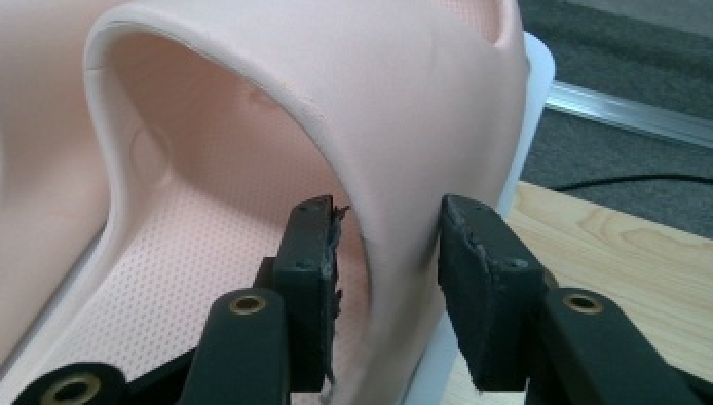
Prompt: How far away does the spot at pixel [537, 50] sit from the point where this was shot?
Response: Roughly 18.2 centimetres from the viewpoint.

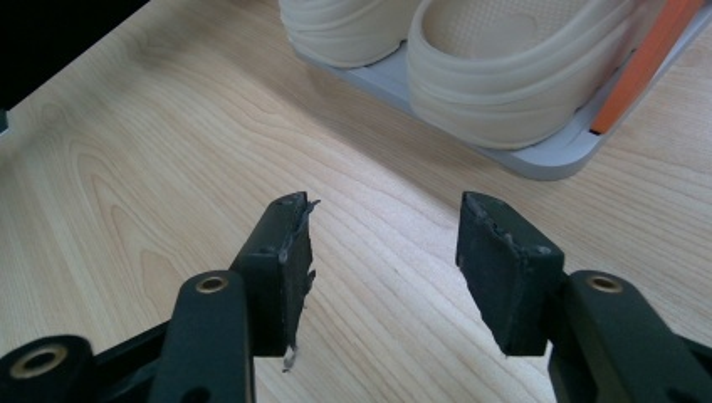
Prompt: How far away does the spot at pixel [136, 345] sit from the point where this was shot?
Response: Roughly 6.4 centimetres from the viewpoint.

